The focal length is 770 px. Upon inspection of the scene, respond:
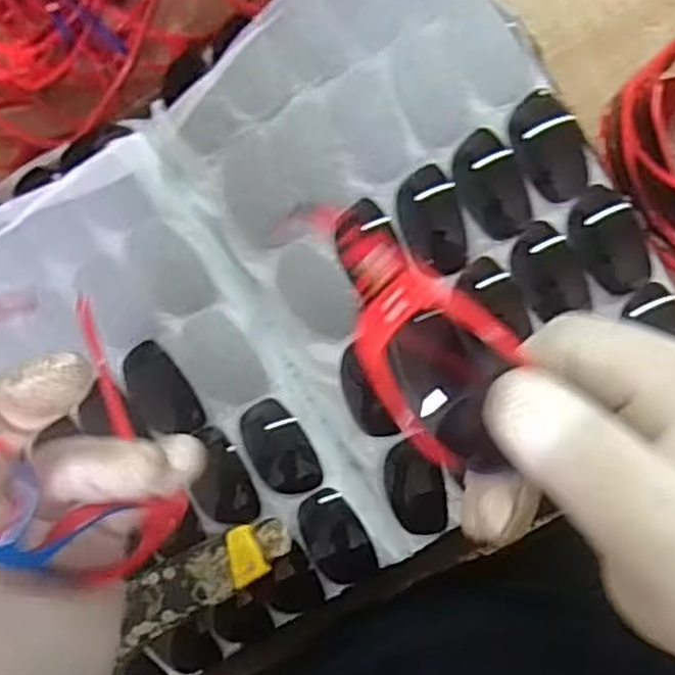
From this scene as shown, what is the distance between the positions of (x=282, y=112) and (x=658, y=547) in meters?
0.310

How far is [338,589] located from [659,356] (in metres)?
0.269

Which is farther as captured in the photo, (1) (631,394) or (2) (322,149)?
(2) (322,149)

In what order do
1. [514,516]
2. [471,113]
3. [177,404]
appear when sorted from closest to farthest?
1. [514,516]
2. [471,113]
3. [177,404]

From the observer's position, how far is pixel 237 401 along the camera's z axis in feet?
1.432

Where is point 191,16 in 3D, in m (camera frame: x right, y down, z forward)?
(-0.091, -0.202, 0.542)

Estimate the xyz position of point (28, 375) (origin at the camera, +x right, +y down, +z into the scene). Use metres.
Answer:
(-0.081, 0.012, 0.216)

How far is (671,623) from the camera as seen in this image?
7.28 inches

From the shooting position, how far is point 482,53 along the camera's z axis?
1.336 feet

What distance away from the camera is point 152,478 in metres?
0.227

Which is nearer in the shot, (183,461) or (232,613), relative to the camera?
(183,461)

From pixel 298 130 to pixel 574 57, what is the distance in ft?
0.603

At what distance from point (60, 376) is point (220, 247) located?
0.773 feet

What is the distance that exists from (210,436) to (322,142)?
0.564ft

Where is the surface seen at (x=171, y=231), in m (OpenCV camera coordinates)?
(-0.088, -0.055, 0.445)

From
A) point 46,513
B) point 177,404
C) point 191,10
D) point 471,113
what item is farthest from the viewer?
point 191,10

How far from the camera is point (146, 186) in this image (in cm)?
44.6

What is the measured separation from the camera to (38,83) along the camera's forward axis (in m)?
0.522

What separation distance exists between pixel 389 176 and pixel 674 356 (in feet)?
0.786

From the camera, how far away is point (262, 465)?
0.443 meters

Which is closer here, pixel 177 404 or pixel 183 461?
pixel 183 461

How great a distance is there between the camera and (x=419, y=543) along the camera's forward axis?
0.418 meters

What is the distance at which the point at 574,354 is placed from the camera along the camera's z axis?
20.5 cm
